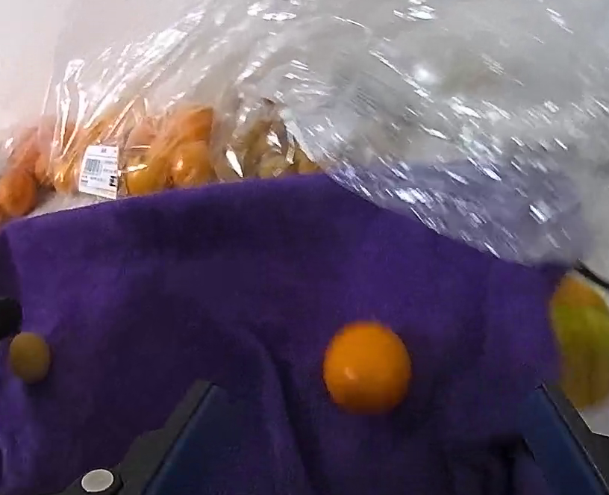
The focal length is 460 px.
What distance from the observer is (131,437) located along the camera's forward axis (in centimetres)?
18.6

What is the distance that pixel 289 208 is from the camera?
0.737ft

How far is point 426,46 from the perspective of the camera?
204mm

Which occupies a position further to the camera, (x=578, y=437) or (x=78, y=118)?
(x=78, y=118)

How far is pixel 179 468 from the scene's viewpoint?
3.17 inches

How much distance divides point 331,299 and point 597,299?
122 millimetres

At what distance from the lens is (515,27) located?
0.167 meters

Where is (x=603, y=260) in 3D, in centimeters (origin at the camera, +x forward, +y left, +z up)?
(18.3, -14.0, -0.5)

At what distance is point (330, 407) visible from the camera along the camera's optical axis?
170 millimetres

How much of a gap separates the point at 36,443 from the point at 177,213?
0.484 ft

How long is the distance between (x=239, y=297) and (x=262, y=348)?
0.036m

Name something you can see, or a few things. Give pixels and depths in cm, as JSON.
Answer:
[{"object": "bright fruit", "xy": [366, 367], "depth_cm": 15.3}, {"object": "dull fruit", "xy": [30, 356], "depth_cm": 21.4}]

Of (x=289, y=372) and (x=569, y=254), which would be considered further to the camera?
(x=289, y=372)

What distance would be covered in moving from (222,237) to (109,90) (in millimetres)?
185

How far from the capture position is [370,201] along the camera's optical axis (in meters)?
0.201

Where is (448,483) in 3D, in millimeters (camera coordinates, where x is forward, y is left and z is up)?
(137, -47, -81)

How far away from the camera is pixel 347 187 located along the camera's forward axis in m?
0.208
